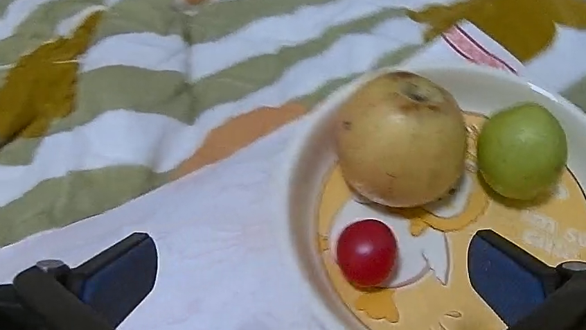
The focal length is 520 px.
Told to pick the object farther left in the photo, which should the robot choose: the small red tomato at (x=366, y=242) or the green apple at (x=520, y=145)?

the small red tomato

To widen the gap between the small red tomato at (x=366, y=242) and the green apple at (x=520, y=145), which way in the picture should the small red tomato at (x=366, y=242) be slid, right or left?

left

